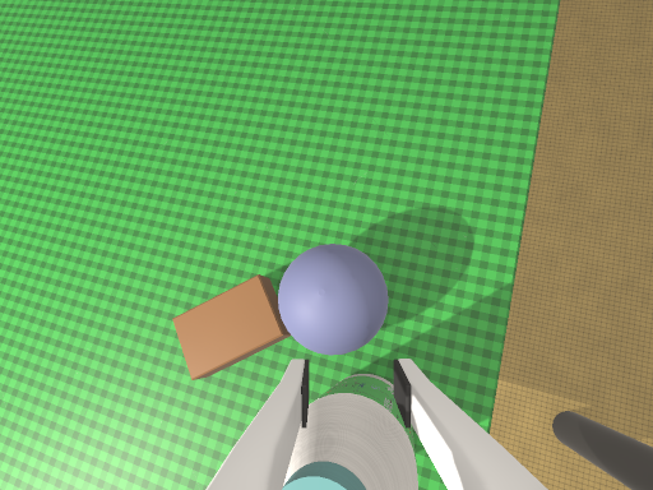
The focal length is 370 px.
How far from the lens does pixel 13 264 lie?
1.052 ft

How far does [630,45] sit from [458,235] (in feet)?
4.874

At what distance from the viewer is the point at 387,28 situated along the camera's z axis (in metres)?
0.302

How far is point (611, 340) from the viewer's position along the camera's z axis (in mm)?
1033

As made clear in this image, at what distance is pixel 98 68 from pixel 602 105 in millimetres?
1421

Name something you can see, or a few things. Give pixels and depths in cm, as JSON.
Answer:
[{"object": "bottle", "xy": [353, 440], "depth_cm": 12.7}, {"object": "ball", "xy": [333, 299], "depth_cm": 19.2}, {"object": "block", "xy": [230, 327], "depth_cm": 24.4}]

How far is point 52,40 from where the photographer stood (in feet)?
1.241

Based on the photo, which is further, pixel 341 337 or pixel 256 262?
pixel 256 262

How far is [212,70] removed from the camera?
328mm

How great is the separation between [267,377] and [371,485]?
15.0cm

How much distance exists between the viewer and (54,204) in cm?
32.7

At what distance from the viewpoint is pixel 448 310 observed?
0.794 ft

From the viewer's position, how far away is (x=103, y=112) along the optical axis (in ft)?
1.120

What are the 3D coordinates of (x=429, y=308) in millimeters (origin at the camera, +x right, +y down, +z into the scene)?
(68, 42, 245)

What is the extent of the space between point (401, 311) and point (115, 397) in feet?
0.720

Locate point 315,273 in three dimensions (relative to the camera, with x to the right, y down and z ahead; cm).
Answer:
(-0.6, 1.5, 19.8)

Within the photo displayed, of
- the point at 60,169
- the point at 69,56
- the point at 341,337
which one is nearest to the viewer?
the point at 341,337

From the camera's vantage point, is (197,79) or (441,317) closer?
(441,317)
